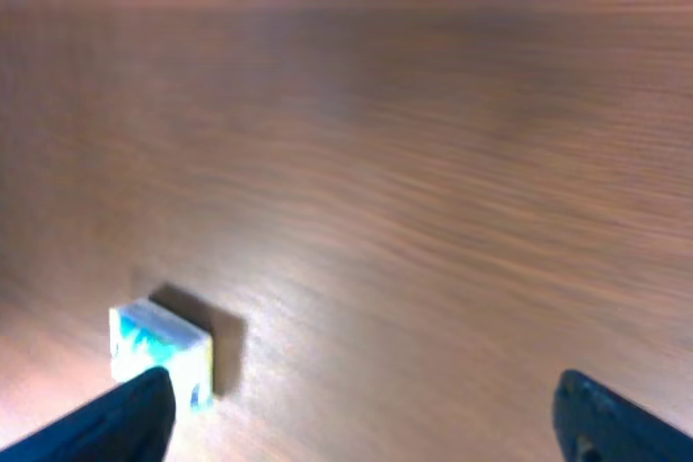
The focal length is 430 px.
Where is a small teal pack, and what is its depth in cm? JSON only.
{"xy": [154, 340], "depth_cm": 25.6}
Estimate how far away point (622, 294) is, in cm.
15.2
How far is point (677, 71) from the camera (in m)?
0.134
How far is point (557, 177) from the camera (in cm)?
15.7
